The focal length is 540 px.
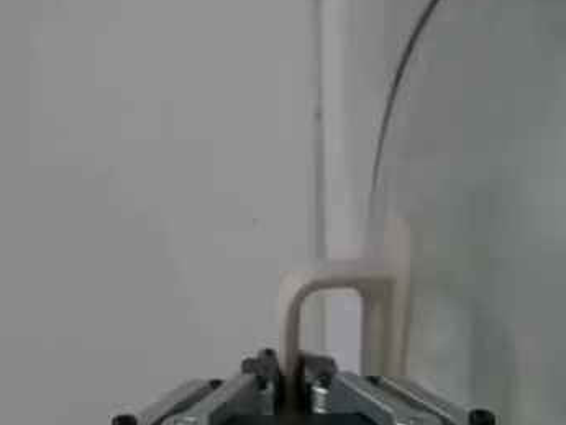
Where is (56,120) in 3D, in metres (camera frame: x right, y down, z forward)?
(-0.225, -0.091, 0.529)

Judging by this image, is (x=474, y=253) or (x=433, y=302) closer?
(x=474, y=253)

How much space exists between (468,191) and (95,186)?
15.59 inches

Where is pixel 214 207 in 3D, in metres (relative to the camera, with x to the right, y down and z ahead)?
(-0.071, -0.005, 0.551)

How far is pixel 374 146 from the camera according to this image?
15.03 inches

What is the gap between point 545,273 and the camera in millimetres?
193

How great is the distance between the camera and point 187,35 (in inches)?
21.36

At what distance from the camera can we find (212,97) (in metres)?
0.548

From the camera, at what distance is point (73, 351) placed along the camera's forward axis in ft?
1.765

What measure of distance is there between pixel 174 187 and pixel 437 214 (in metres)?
0.326

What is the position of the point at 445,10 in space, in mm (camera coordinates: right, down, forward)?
(79, -98, 269)

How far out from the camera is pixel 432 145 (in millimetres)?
287

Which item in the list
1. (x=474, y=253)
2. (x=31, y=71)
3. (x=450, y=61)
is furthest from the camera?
(x=31, y=71)

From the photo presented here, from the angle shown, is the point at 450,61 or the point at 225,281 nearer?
the point at 450,61

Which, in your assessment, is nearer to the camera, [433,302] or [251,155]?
[433,302]

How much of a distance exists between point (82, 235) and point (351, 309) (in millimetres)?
279

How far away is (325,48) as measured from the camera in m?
0.527

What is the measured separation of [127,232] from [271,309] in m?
0.169

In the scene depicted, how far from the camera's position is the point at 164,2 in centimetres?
53.9

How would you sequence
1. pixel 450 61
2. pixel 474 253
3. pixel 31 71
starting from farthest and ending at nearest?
pixel 31 71 → pixel 450 61 → pixel 474 253

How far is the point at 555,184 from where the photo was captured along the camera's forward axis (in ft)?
0.615

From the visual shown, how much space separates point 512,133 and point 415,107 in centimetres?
10.3

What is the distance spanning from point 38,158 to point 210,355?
0.265 metres
